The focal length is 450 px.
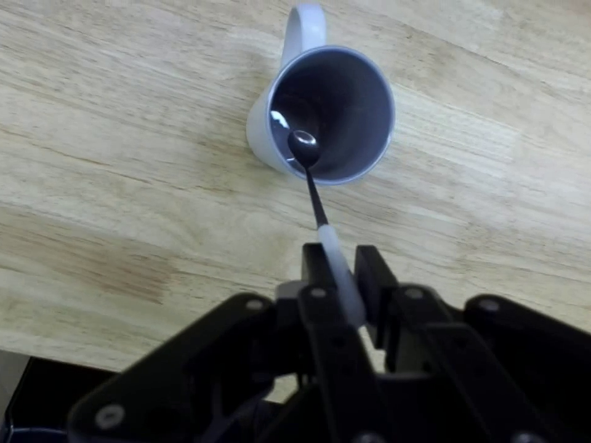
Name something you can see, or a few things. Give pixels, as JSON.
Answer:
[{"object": "spoon", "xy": [330, 239]}]

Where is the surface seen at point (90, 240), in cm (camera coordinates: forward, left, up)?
(37.5, 17.6, -1.6)

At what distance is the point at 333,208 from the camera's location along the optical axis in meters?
0.43

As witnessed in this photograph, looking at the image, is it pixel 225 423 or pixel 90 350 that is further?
pixel 90 350

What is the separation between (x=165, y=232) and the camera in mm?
391

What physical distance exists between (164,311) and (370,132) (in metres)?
0.24

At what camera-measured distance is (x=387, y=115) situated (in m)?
0.29

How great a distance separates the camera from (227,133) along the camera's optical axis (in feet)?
1.29

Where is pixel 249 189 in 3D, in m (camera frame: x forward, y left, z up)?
(0.405, 0.042, 0.029)

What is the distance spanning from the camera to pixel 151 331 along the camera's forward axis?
40.1 cm

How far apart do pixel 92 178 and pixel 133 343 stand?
0.496 ft

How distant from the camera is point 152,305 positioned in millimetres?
397

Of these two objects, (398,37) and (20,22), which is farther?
(398,37)

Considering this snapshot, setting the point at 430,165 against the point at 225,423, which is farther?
the point at 430,165

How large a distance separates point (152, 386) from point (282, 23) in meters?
0.37

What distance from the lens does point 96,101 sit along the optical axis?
361mm

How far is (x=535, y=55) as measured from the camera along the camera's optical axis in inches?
18.09

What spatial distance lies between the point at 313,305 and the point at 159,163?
0.968 ft
